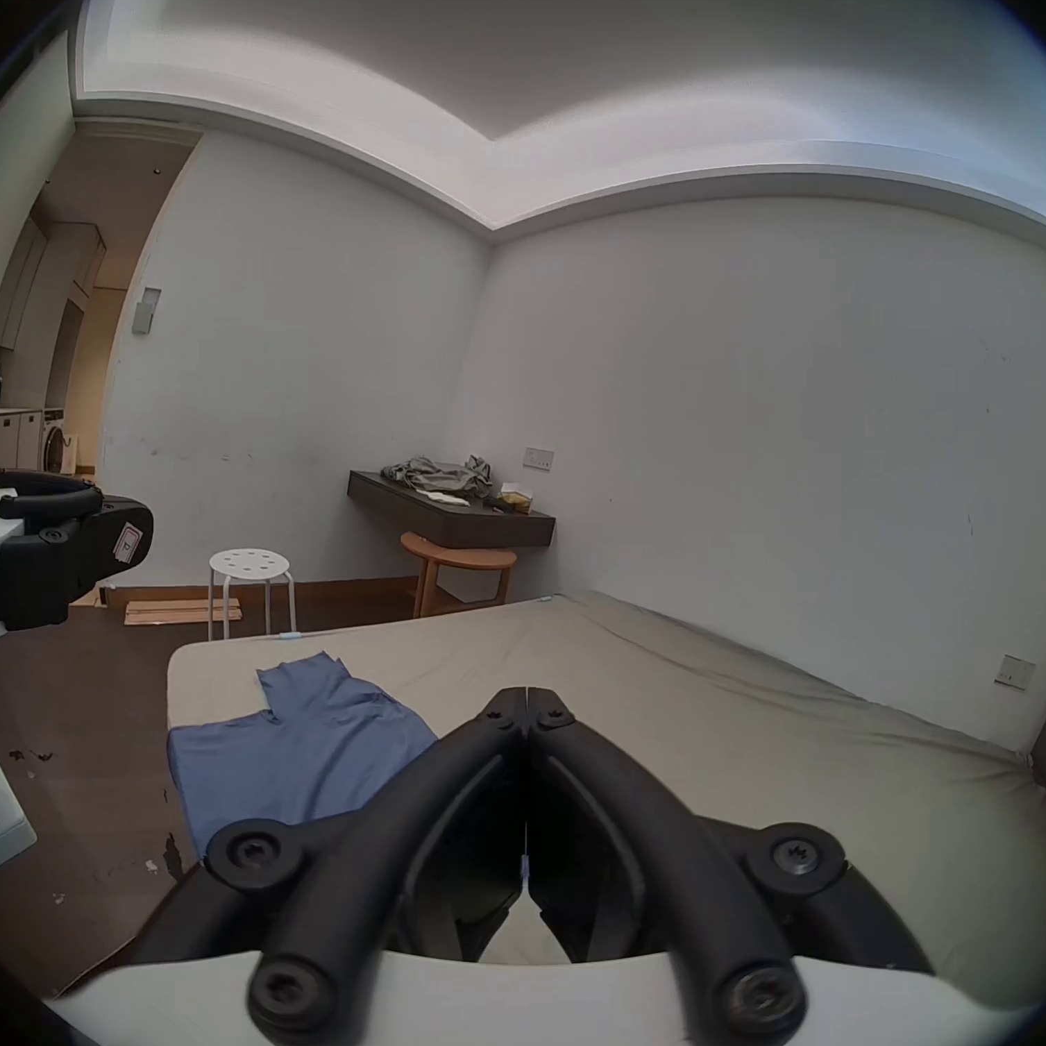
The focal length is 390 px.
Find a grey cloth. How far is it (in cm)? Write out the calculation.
Pixel: (426, 475)
Opposite edges: (395, 464), (491, 479)
Size in pixels = √((491 − 395)² + (479 − 464)²) = 97 px
Actual size ≈ 47.8 cm
Distance = focal length × actual size / size in pixels = 390 × 47.8 / 97 = 192.2 cm
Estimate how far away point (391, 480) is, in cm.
189.4
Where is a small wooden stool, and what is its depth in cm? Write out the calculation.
Pixel: (430, 557)
Opposite edges: (419, 574), (515, 559)
Size in pixels = √((515 − 419)² + (574 − 559)²) = 97 px
Actual size ≈ 34.8 cm
Distance = focal length × actual size / size in pixels = 390 × 34.8 / 97 = 139.9 cm
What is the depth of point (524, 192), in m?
1.73
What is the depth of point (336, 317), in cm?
167.3
